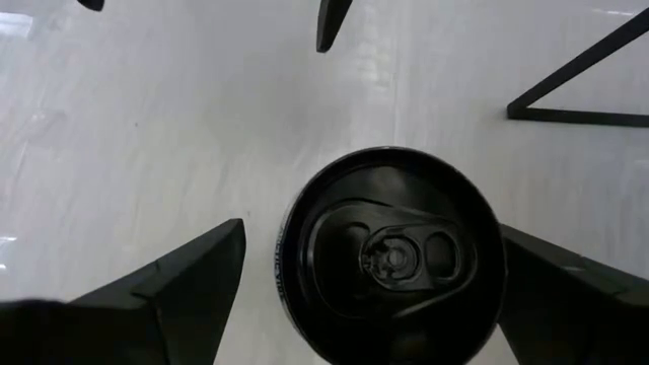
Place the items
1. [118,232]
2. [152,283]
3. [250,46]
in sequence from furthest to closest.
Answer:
1. [250,46]
2. [118,232]
3. [152,283]

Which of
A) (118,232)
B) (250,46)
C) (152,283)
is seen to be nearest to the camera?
(152,283)

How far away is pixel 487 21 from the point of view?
11.25 inches

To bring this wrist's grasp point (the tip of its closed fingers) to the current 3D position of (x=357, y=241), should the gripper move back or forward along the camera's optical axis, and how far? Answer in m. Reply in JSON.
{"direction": "back", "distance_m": 0.023}

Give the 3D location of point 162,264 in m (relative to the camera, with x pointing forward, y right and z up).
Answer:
(0.074, -0.036, -0.018)

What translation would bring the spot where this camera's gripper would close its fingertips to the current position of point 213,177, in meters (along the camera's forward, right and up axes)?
(0.127, -0.089, 0.022)

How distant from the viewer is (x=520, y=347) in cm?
8.1

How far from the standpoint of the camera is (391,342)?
0.082 m

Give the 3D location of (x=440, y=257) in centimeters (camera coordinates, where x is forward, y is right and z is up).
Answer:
(8.5, 3.1, -1.9)

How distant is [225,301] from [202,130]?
179mm

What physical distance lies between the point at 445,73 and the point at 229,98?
17.6cm

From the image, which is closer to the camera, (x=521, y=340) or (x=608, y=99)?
(x=521, y=340)

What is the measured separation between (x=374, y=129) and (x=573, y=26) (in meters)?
0.212

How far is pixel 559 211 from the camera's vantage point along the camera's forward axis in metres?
0.251

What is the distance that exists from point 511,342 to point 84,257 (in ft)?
0.811

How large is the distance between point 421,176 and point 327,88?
0.609ft

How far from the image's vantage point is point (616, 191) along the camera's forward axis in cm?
25.8

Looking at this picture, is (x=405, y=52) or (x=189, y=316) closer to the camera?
(x=189, y=316)

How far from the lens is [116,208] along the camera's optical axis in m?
0.226

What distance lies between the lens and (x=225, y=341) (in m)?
0.213

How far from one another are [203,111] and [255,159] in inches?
2.16

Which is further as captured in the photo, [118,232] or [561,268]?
[118,232]

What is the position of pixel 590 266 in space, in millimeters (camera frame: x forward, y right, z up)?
(69, 57, -18)

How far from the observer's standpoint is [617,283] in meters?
0.062

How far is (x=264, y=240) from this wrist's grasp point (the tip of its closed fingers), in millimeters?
132

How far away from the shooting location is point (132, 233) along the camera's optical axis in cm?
22.3

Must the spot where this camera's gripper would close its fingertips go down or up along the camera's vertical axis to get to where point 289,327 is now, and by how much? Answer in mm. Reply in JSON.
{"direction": "down", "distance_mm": 78}
